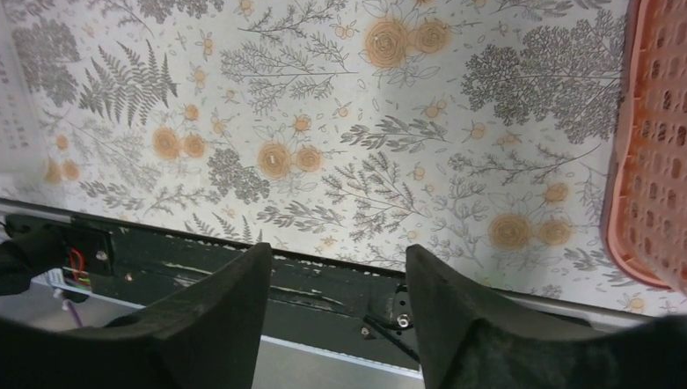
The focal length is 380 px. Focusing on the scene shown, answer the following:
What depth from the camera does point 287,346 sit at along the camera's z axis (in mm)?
495

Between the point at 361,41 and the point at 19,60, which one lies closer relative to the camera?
the point at 361,41

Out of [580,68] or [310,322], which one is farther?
[310,322]

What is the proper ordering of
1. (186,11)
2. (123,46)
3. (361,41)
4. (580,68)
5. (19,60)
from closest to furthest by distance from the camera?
(580,68) < (361,41) < (186,11) < (123,46) < (19,60)

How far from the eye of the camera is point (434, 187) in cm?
39.0

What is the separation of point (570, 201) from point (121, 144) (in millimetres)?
522

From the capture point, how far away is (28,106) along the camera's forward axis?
0.514 meters

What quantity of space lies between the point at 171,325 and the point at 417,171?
341 millimetres

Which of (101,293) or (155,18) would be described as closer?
(155,18)

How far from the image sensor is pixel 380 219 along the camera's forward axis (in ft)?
1.362

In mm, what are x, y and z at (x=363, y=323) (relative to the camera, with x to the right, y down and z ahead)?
(24, 154, 451)

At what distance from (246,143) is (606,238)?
375mm

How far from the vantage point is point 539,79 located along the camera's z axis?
1.112 ft

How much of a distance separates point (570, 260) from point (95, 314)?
668mm

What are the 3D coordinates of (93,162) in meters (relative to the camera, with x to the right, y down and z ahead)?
(-0.339, -0.043, 0.510)

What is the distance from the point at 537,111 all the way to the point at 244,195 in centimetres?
32.2

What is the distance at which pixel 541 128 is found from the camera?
0.349 metres

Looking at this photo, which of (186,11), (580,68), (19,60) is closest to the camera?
(580,68)

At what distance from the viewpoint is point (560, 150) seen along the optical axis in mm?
348

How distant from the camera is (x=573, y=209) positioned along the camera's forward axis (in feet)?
1.175

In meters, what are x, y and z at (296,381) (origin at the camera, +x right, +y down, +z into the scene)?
(-0.064, 0.254, 0.507)

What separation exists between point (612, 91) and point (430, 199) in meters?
0.181

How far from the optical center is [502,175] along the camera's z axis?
0.368 metres
